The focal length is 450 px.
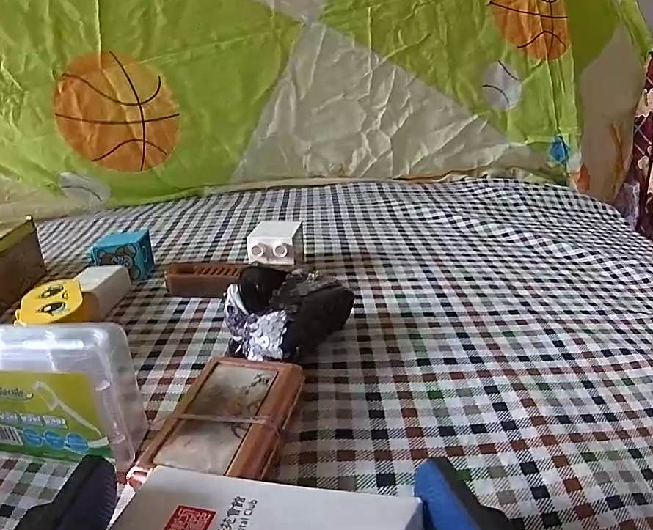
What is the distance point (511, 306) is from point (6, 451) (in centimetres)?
28.0

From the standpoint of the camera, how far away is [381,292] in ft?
0.930

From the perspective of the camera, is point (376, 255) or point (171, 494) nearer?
point (171, 494)

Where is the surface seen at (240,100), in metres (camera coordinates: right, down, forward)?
(-0.094, -0.195, 0.499)

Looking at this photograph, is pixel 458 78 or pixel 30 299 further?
pixel 458 78

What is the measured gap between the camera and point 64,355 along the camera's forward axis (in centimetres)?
13.0

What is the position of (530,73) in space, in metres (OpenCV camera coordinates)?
(0.280, -0.267, 0.530)

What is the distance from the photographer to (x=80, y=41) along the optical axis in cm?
43.1

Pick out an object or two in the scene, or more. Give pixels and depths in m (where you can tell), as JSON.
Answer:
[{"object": "clear plastic floss-pick box", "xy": [49, 388]}, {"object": "flat brown framed case", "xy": [226, 417], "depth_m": 0.149}]

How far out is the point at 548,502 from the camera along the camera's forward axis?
0.407 ft

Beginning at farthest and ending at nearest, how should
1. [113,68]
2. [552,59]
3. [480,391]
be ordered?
[552,59], [113,68], [480,391]

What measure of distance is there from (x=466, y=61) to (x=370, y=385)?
0.484m

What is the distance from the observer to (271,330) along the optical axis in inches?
7.43

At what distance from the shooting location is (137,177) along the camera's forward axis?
0.514 m

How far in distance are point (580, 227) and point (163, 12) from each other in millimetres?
517

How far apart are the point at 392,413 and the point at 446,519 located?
0.086 metres

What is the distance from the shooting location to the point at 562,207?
480 mm

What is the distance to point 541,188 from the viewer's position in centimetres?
50.7
